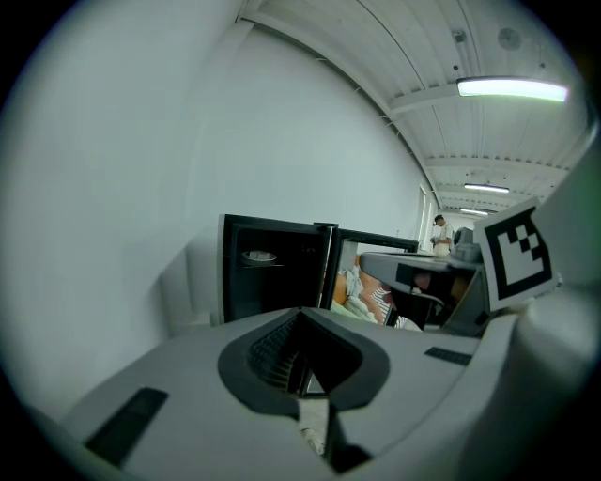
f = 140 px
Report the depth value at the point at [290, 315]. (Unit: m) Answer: The depth is 0.094 m.
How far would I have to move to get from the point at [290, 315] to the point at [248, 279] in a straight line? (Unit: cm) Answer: I get 65.6 cm.
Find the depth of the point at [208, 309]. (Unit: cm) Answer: Depth: 74.6 cm.
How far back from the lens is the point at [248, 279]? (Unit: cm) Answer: I'd estimate 68.0 cm.
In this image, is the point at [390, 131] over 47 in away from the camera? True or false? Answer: true
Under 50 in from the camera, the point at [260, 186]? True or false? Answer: true
